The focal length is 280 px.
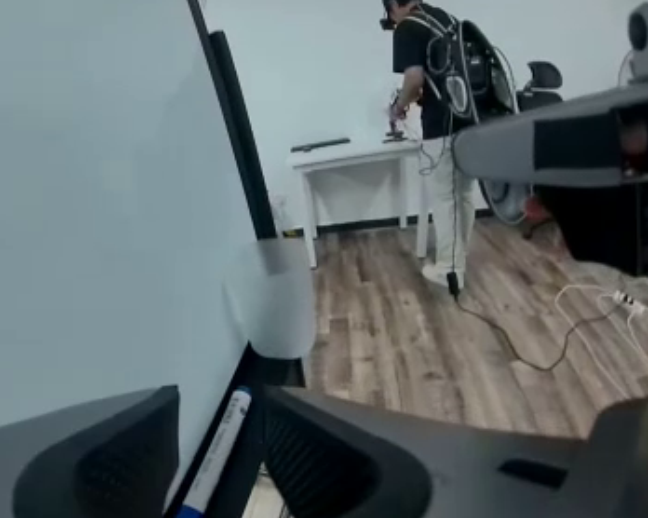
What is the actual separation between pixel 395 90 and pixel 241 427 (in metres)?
2.39

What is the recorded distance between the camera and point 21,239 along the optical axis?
0.212 feet

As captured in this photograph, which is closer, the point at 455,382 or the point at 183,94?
the point at 183,94

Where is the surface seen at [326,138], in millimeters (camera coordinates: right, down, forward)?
(57, -947, 2190)

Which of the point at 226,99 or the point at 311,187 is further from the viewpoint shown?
the point at 311,187

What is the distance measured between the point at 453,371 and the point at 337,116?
1.85 meters

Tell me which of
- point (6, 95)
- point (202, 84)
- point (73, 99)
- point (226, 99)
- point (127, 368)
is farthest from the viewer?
point (226, 99)

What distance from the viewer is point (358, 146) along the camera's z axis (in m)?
1.99

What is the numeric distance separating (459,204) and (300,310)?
146.6cm

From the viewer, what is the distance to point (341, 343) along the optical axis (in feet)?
4.75

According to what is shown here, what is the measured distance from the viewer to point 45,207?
0.08 metres

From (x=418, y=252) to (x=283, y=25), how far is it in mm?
1956

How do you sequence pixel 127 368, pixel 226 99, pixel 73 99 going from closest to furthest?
pixel 73 99 < pixel 127 368 < pixel 226 99

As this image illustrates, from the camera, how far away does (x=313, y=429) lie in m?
0.07

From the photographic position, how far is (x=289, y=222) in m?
2.50

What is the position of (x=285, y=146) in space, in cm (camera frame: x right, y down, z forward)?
(-27.3, -91.5, 219.6)

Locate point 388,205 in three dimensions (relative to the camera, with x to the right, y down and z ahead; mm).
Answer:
(552, -442, 2471)

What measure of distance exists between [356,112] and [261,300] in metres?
2.21

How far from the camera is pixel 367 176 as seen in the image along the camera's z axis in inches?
92.14

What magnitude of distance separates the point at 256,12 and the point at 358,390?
2.55 metres

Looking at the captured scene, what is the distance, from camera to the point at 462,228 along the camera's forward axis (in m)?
1.57

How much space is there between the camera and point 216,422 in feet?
0.69

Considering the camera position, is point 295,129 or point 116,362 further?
point 295,129
